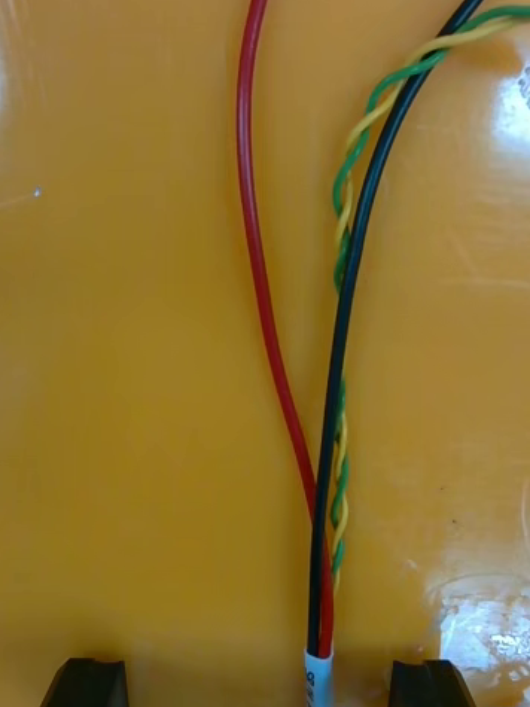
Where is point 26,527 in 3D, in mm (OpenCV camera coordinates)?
(-38, 28, 91)

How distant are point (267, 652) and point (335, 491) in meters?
0.033

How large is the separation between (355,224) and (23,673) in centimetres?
9.3

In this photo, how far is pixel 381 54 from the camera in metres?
0.077

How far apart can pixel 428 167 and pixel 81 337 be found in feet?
0.175

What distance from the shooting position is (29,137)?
7.8 cm

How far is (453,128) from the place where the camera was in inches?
3.13

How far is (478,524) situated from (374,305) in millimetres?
41

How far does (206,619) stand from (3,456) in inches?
1.68

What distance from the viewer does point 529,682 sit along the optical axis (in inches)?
4.01

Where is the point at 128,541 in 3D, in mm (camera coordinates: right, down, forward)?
(-22, 30, 92)

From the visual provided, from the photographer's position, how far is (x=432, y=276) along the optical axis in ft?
0.276

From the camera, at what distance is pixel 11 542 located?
92mm

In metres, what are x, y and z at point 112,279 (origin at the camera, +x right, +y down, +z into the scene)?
(-0.021, -0.010, 0.083)

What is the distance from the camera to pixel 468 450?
0.091 metres

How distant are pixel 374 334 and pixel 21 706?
0.090 meters

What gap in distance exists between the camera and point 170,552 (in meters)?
0.093

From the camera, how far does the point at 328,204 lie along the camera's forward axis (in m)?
0.081
